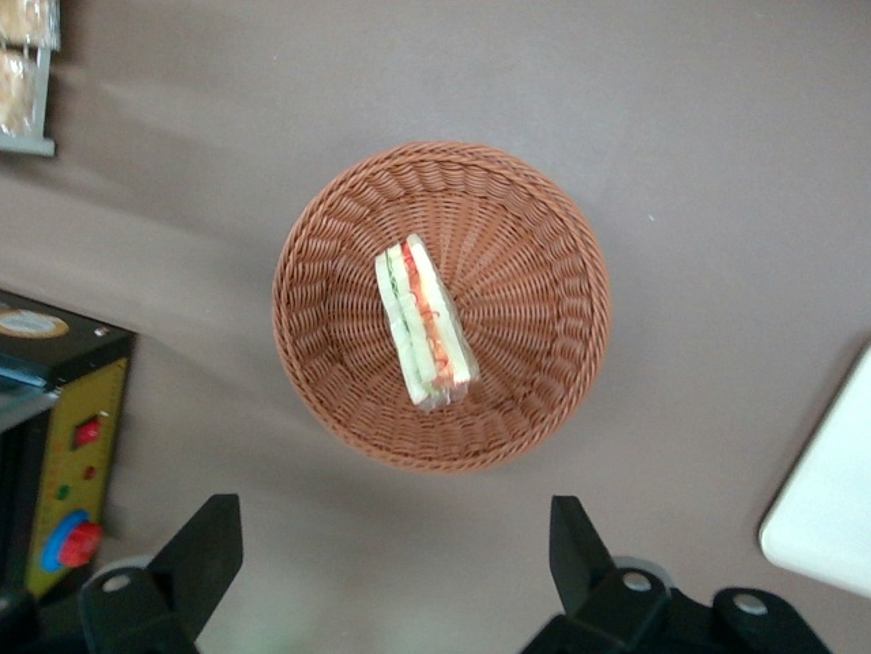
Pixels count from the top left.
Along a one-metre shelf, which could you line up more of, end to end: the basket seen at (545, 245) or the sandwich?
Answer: the sandwich
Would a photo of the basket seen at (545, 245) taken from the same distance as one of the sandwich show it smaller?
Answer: no
